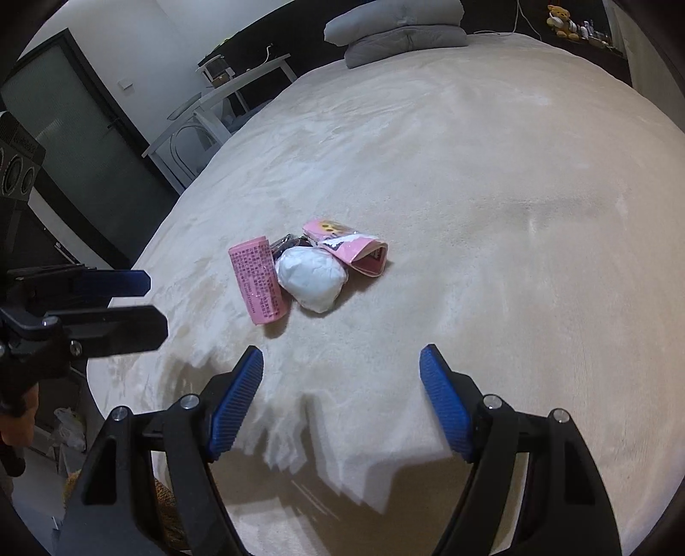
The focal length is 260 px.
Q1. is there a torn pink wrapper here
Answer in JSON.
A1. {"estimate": true}

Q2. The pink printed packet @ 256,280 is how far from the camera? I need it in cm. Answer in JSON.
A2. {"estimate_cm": 18.6}

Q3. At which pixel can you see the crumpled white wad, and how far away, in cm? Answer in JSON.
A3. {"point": [312, 273], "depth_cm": 17.6}

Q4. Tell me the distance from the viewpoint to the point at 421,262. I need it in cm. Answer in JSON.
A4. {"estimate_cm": 18.5}

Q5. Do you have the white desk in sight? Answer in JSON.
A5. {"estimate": true}

